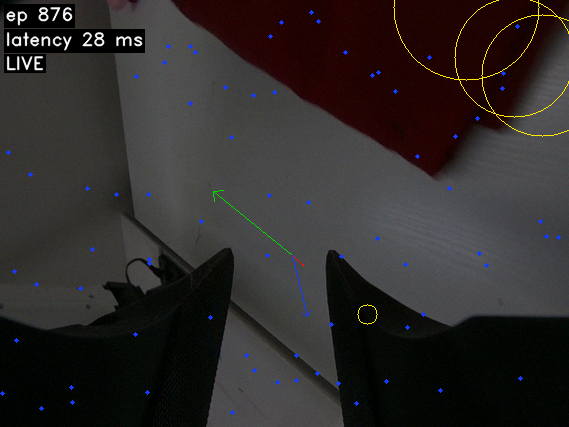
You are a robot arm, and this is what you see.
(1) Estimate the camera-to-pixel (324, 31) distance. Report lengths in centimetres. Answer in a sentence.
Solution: Pixel (324, 31) sits 27.9 cm from the camera.
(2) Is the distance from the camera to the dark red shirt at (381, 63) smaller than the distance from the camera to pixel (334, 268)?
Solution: No
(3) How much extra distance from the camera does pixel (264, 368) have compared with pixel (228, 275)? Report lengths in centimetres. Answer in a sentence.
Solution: Subtracting the depth of pixel (228, 275) from that of pixel (264, 368) gives 35.4 cm.
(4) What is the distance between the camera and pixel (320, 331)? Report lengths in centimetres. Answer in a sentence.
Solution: Looking through the camera, pixel (320, 331) is about 39.2 cm away.
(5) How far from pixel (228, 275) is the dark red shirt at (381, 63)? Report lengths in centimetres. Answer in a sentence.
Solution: The Euclidean distance from the dark red shirt at (381, 63) to pixel (228, 275) measures 19.5 cm.
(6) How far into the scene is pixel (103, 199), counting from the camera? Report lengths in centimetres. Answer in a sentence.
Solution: Relative to the camera, pixel (103, 199) sits at a depth of 75.7 cm.
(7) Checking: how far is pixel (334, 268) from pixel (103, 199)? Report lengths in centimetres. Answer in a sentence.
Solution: The Euclidean distance from pixel (334, 268) to pixel (103, 199) measures 76.7 cm.
